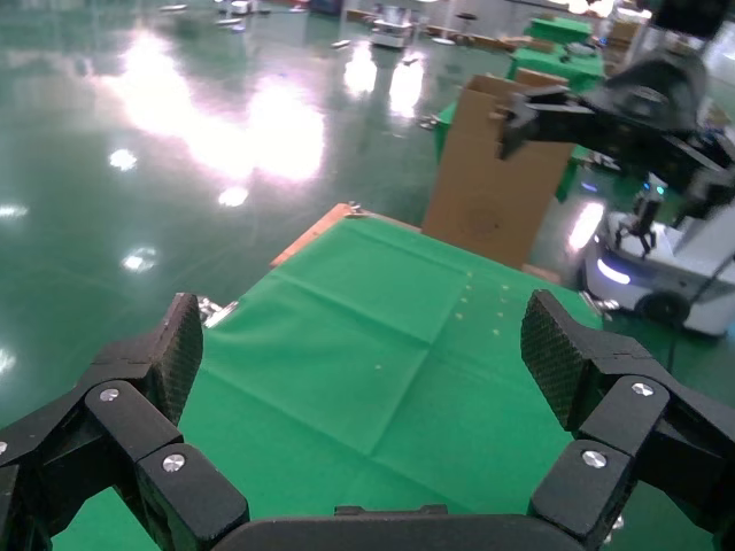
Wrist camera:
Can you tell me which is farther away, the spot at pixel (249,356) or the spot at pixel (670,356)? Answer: spot at pixel (670,356)
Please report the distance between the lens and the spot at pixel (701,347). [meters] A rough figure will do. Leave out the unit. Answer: 2.3
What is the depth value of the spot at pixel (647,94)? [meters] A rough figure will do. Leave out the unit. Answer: 0.4
